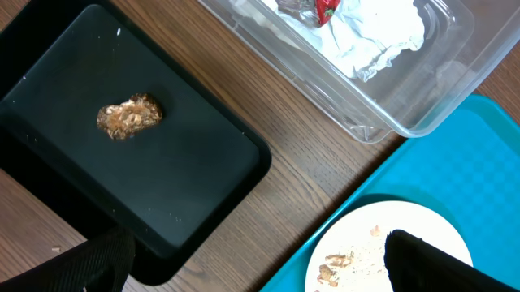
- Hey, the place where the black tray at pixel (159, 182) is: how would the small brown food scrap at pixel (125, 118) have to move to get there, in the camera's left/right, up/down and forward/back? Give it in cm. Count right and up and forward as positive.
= +2.4, -6.9, +2.8
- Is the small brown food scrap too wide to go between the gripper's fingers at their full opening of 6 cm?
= no
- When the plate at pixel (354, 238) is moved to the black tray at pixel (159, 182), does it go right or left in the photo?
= left
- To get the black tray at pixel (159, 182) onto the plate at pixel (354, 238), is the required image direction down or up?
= down
